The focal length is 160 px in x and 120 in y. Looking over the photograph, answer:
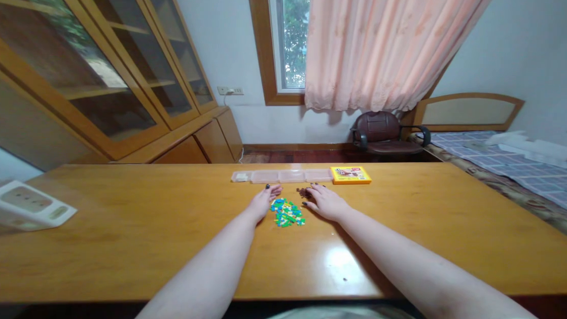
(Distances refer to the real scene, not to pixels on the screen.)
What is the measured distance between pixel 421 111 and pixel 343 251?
189.4 cm

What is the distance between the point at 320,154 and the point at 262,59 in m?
1.362

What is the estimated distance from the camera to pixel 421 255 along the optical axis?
0.236 meters

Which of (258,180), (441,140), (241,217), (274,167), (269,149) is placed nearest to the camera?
(241,217)

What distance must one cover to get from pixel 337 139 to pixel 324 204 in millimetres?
1678

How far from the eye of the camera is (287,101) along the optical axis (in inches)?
64.13

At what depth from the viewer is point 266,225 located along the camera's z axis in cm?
41.8

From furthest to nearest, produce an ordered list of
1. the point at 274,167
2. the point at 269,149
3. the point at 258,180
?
the point at 269,149 → the point at 274,167 → the point at 258,180

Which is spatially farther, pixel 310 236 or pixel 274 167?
pixel 274 167

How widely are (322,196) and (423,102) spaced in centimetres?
188.0

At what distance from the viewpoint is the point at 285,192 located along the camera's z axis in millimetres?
516

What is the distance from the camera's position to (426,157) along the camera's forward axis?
1.448 meters

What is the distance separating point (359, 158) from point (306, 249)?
65.35 inches

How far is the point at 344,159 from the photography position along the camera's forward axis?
182.5cm

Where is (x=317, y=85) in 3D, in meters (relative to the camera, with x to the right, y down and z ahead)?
(0.310, -0.893, 1.429)

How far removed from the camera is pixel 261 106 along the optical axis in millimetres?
1685

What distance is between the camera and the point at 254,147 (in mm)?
2059

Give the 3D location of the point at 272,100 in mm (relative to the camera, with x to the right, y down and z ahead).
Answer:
(-107, -792, 1617)

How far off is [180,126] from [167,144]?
0.949 feet

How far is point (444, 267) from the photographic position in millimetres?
211

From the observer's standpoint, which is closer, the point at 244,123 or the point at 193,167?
the point at 193,167

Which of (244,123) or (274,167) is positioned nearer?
(274,167)

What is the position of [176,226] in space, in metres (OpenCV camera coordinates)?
(-0.270, 0.230, 0.431)
